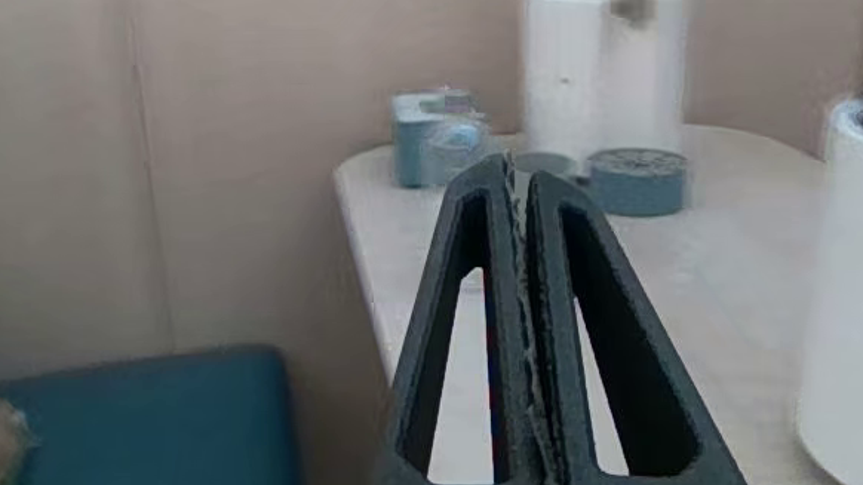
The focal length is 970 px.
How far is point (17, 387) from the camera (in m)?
1.389
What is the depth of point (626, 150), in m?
1.181
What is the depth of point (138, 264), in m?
1.455
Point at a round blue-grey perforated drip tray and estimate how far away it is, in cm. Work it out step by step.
Position in the image: (635, 177)
Edge pixels: (589, 182), (685, 182)
Size in the image = 685 − 589 = 96 px
Physical size ≈ 11.1 cm
Depth = focal length × physical size ÷ size in the image = 970 × 11.1 ÷ 96 = 112.2 cm
